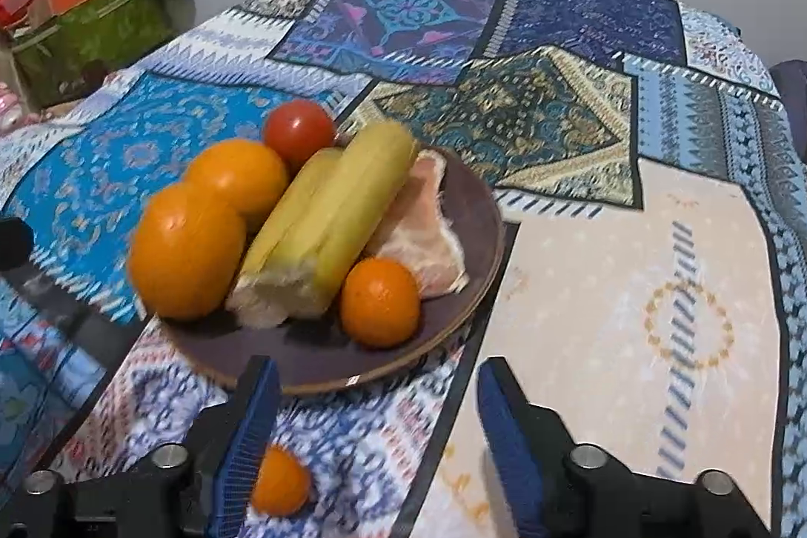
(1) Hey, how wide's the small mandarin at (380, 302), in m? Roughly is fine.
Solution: About 0.03 metres.
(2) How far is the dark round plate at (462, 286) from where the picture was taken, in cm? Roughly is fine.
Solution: About 21 centimetres.
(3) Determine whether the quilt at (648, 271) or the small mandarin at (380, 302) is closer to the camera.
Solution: The small mandarin.
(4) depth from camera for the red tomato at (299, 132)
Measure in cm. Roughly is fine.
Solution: About 27 centimetres.
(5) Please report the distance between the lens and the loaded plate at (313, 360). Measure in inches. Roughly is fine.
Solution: About 8 inches.
